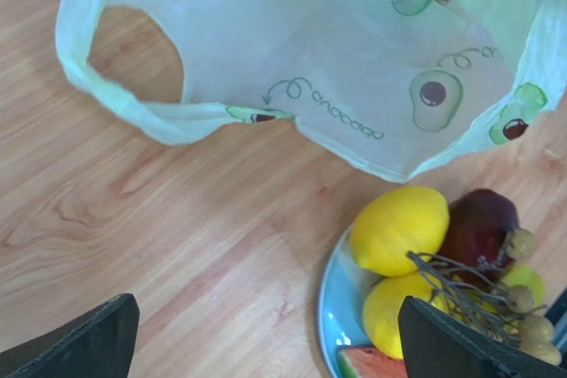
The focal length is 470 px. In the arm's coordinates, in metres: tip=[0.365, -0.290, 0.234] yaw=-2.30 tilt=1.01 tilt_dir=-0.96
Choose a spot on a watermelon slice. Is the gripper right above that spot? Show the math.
Watermelon slice: at (374, 373)
Where the gripper would land: (167, 299)
Gap right in the image ≈ 0.165 m
Gap up in the image ≈ -0.059 m
Image right, in the arm's axes = (cos(yaw), sin(yaw)) = (cos(-2.30), sin(-2.30)) = (-0.666, -0.746)
Image up, in the arm's axes = (-sin(yaw), cos(yaw)) = (0.746, -0.666)
Move = gap right * image right + gap up * image up = 0.165 * (-0.666, -0.746) + (-0.059) * (0.746, -0.666) = (-0.154, -0.084) m
New position = tip + move = (0.365, -0.290) + (-0.154, -0.084) = (0.211, -0.374) m
Distance to move = sqrt((-0.154)^2 + (-0.084)^2) = 0.175 m
Lined up (within 0.02 m)? 0.175 >= 0.02, so no
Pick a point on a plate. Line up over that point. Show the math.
Plate: at (348, 281)
Where the gripper would land: (167, 299)
Gap right in the image ≈ 0.152 m
Gap up in the image ≈ 0.016 m
Image right, in the arm's axes = (cos(yaw), sin(yaw)) = (cos(-2.30), sin(-2.30)) = (-0.666, -0.746)
Image up, in the arm's axes = (-sin(yaw), cos(yaw)) = (0.746, -0.666)
Move = gap right * image right + gap up * image up = 0.152 * (-0.666, -0.746) + 0.016 * (0.746, -0.666) = (-0.089, -0.124) m
New position = tip + move = (0.365, -0.290) + (-0.089, -0.124) = (0.276, -0.414) m
Distance to move = sqrt((-0.089)^2 + (-0.124)^2) = 0.153 m
Lined up already (within 0.02 m)? 0.153 >= 0.02, so no
